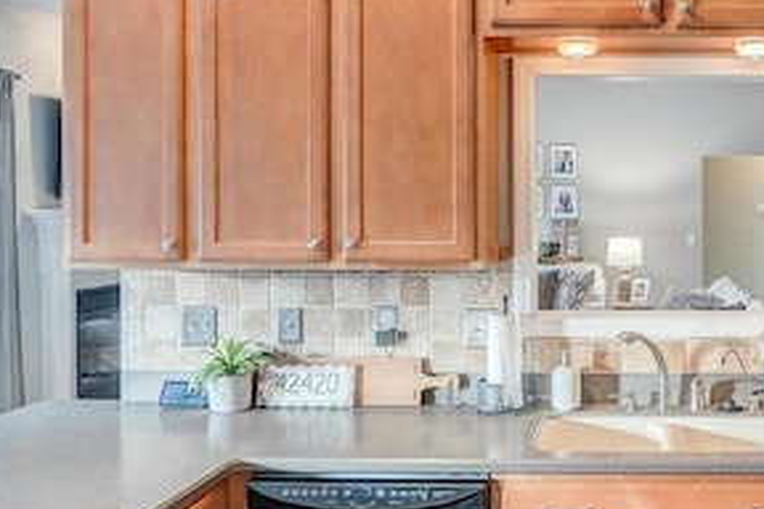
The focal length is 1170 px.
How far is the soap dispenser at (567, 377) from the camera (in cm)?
343.9
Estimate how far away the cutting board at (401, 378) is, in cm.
352.1
